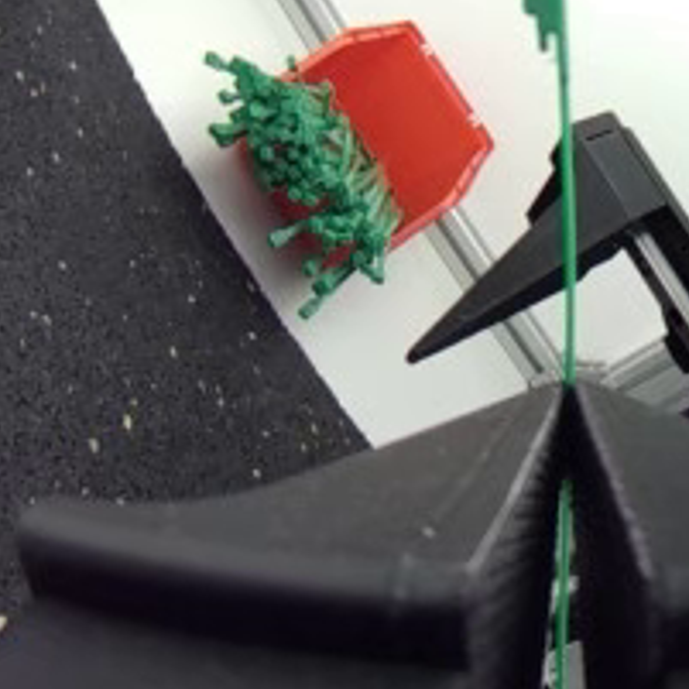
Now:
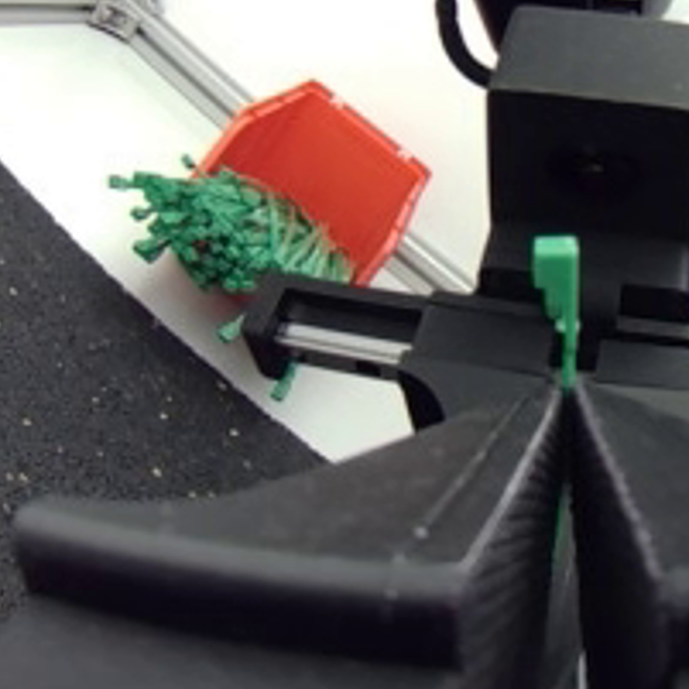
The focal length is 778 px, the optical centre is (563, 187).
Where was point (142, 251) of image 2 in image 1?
[217, 134]
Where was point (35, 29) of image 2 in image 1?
out of view
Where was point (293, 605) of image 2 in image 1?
on the gripper
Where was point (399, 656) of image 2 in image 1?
on the gripper
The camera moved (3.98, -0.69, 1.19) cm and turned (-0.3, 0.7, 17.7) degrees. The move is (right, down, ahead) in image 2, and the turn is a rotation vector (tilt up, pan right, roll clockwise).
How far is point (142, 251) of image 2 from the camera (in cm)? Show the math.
In image 1: (217, 134)
Lens distortion: too large to triangulate
Estimated depth ≈ 40.3 cm
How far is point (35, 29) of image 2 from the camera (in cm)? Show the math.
In image 1: out of view, so can't triangulate
Estimated depth ≈ 61.8 cm
